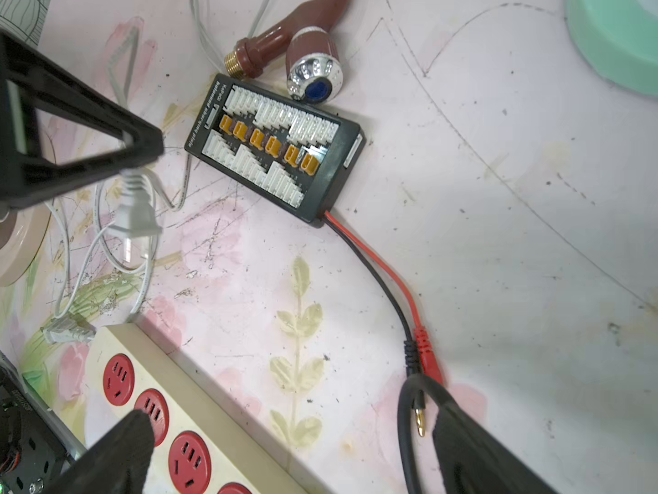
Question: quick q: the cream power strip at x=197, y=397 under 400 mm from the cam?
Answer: yes

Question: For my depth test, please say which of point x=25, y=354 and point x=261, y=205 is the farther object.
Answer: point x=25, y=354

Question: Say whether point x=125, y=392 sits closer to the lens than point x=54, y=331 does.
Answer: yes

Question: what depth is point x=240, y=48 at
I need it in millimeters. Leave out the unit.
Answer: 235

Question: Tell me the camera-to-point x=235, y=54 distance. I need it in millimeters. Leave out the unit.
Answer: 237

